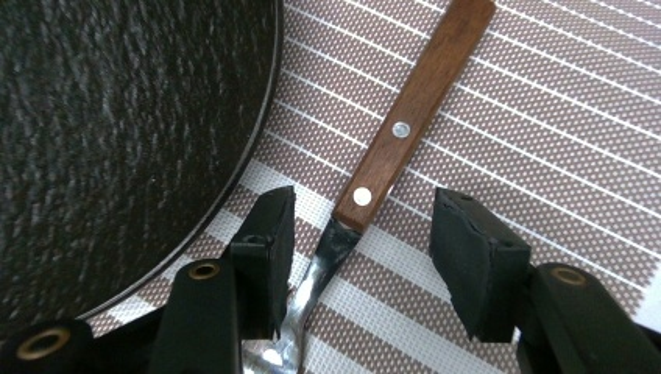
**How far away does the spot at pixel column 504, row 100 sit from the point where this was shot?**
13.0 centimetres.

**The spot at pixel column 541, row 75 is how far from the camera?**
12.9 centimetres.

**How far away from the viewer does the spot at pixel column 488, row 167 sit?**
12.6 centimetres.

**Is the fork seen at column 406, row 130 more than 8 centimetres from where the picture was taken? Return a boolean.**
True

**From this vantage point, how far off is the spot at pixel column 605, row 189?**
12.1 centimetres.

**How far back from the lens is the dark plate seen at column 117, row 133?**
13.1 centimetres.

